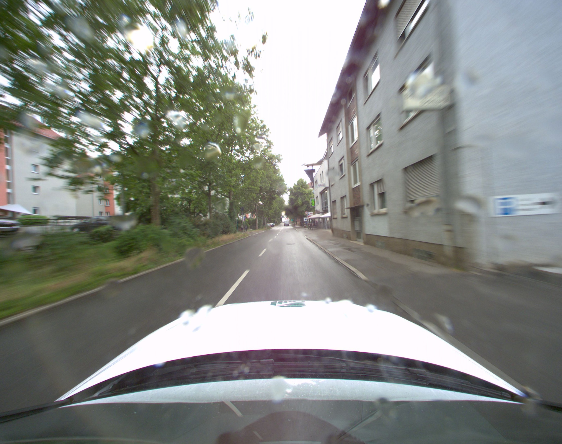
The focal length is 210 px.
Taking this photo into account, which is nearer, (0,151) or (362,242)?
(0,151)

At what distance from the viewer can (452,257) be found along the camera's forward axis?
5752mm

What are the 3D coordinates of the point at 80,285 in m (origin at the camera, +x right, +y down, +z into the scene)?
(-4.72, 1.46, 4.85)

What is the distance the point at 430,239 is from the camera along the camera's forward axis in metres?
6.59

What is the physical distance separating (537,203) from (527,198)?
0.22m

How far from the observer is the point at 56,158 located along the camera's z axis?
23.9ft

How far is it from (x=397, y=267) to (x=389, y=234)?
11.2ft

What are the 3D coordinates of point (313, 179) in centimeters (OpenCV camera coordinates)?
(625, -887, 4556)

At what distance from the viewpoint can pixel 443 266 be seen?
590 centimetres

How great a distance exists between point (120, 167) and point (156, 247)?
4.36 meters

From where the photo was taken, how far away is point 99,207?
42.7 metres

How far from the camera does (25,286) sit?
425 centimetres

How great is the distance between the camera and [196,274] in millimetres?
6519

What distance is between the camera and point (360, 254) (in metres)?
8.56

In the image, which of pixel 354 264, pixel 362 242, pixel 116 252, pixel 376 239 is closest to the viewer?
pixel 354 264

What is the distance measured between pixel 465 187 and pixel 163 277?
869cm

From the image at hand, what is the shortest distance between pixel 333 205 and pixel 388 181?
11.0m

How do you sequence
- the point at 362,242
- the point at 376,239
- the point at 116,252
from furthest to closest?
the point at 362,242
the point at 376,239
the point at 116,252

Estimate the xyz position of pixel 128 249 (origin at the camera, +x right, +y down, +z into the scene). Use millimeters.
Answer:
(-6222, 1117, 8367)

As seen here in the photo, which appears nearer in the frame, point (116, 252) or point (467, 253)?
point (467, 253)

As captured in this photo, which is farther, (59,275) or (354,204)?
(354,204)

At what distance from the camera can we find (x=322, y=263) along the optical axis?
7544mm

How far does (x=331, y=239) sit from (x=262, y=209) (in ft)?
120
